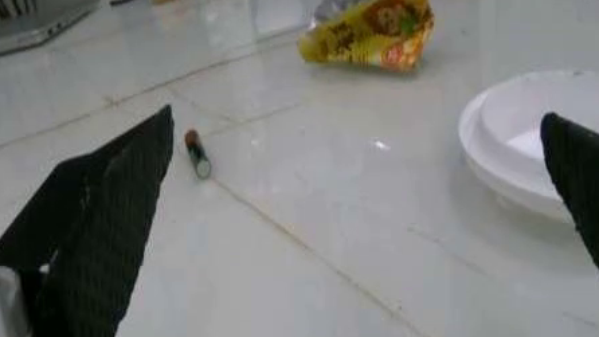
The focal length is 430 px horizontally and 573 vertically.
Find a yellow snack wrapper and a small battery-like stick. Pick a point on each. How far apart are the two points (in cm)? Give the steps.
Yellow snack wrapper: at (376, 20), depth ≈ 34.0 cm
Small battery-like stick: at (200, 161), depth ≈ 26.8 cm
Difference across the image ≈ 14.3 cm
Depth difference = 34.0 − 26.8 = 7.2 cm
Total distance = √(difference across the image² + depth difference²) = √(14.3² + 7.2²) = 16.0 cm
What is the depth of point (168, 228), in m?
0.242
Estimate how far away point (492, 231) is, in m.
0.186
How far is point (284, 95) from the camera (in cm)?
33.9
